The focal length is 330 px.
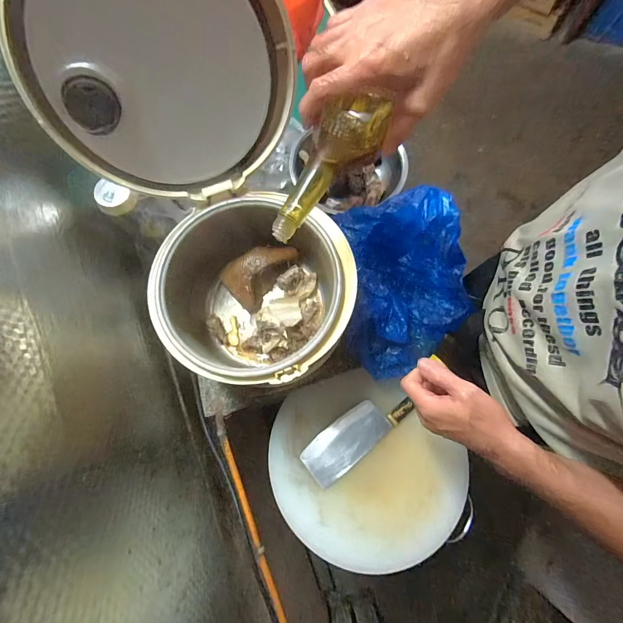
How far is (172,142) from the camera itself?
1.293 feet

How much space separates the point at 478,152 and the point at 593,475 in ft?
5.808

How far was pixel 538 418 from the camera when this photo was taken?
39.2 cm

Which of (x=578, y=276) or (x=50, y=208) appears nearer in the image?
(x=578, y=276)

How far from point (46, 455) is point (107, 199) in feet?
1.288

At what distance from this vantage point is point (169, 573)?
1.283ft

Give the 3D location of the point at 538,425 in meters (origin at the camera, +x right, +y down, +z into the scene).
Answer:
(0.272, 0.137, 0.396)

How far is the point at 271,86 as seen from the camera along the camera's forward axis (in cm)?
38.5

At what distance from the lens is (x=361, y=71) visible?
26.1 centimetres

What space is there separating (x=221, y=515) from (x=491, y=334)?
1.758ft

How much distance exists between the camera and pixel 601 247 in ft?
0.871

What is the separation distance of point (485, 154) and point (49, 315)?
6.381ft

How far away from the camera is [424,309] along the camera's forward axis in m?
0.596

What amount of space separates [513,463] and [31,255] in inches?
26.45

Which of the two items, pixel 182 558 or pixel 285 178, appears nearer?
pixel 182 558

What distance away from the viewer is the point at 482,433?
1.147ft

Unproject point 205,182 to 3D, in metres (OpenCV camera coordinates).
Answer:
(-0.139, -0.169, 0.434)

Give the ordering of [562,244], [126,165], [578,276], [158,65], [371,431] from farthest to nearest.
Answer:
[371,431] > [126,165] > [158,65] > [562,244] > [578,276]

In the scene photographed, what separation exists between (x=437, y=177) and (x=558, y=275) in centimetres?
158.3

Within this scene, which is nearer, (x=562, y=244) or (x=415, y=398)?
(x=562, y=244)

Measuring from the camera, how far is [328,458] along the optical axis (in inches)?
25.02

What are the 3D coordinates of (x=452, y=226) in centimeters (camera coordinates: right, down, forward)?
(24.1, -14.5, 56.4)

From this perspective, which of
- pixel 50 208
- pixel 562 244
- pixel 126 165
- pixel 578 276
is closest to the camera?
pixel 578 276
